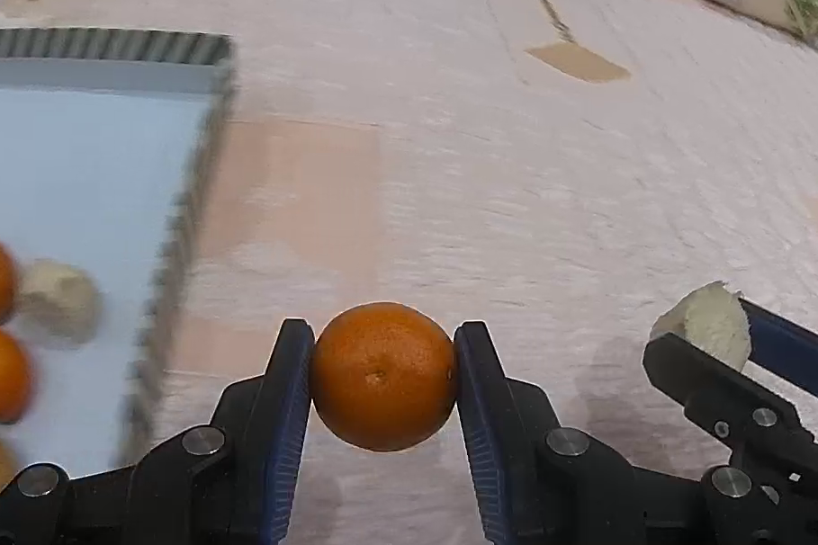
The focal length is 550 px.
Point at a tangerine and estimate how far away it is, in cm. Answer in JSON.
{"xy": [380, 361], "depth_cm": 10.7}
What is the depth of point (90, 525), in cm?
6.2
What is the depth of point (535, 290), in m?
0.229
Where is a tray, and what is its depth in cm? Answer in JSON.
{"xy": [70, 146], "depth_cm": 24.4}
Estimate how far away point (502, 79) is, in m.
0.322
